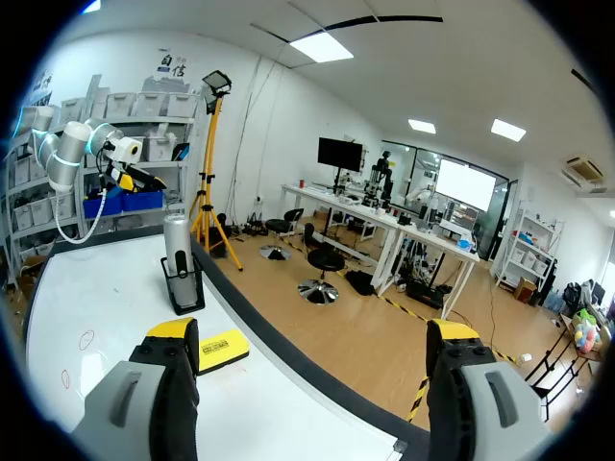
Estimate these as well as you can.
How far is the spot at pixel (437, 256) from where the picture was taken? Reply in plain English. I'd estimate 2.75m.
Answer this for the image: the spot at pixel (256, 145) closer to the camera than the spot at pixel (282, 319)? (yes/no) no
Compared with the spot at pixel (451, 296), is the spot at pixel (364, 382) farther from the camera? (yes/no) no
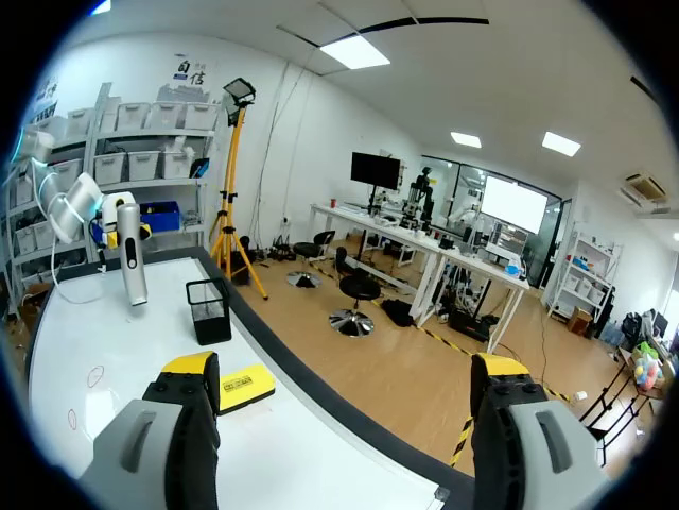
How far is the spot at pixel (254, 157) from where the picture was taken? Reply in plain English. I'd estimate 2.27m.
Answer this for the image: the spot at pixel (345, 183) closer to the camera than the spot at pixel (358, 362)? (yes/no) no
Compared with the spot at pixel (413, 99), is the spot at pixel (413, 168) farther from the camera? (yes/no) yes
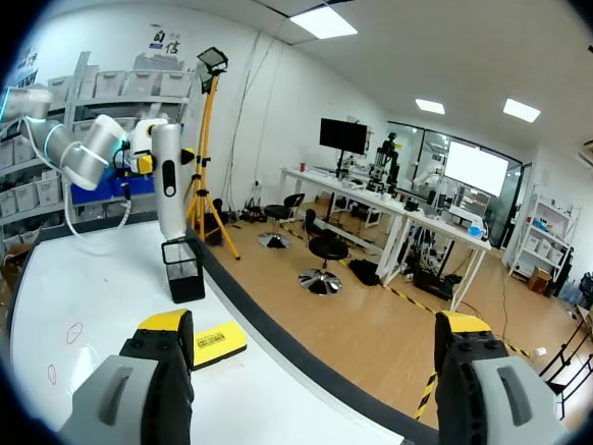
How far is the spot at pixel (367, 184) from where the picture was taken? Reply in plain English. I'd estimate 2.39m.
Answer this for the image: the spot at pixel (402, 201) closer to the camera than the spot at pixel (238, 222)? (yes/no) yes
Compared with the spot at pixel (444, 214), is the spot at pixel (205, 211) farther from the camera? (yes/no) yes
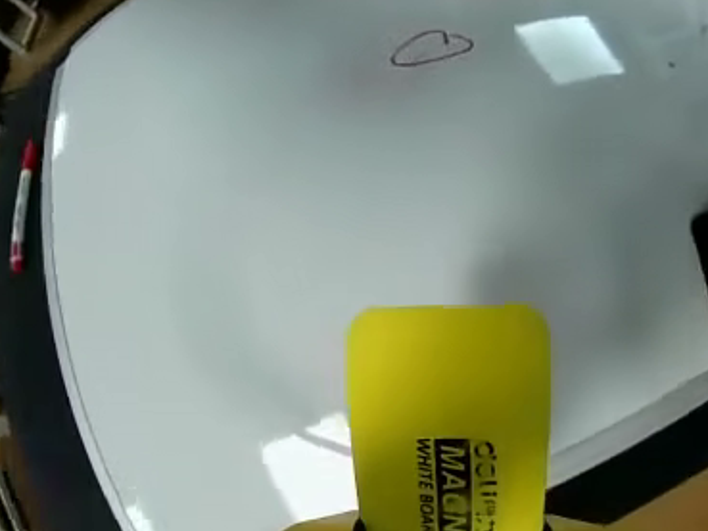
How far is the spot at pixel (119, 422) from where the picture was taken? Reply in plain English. I'd estimate 0.25m.
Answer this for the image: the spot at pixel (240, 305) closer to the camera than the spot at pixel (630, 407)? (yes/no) no
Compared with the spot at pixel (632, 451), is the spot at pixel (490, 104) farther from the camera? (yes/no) yes
